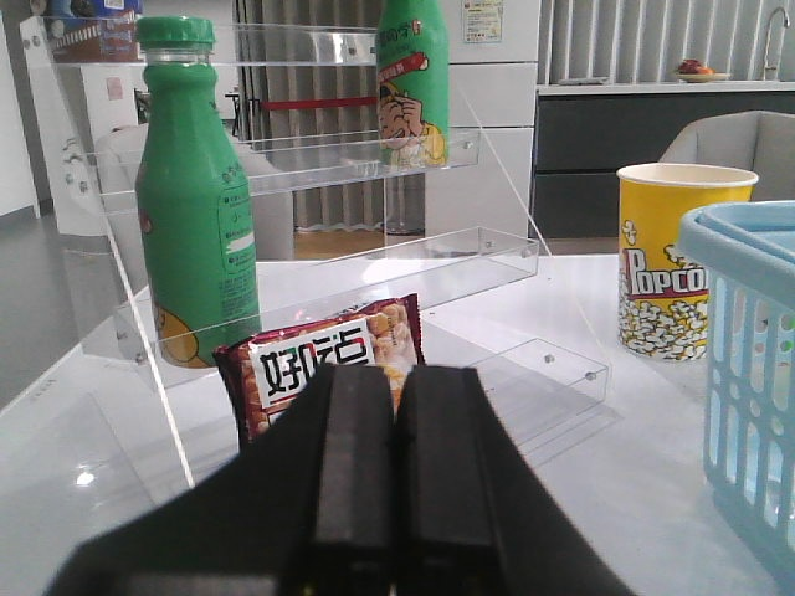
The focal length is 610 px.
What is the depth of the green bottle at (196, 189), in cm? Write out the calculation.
True size ≈ 6.5 cm
Endpoints: (135, 197), (249, 183)
Size in pixels = sqrt((249 - 135)^2 + (197 - 183)^2) = 115 px
Distance = focal length * true size / size in pixels = 610 * 6.5 / 115 = 34.5 cm
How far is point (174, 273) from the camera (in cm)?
36.4
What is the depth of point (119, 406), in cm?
53.6
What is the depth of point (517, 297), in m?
0.776
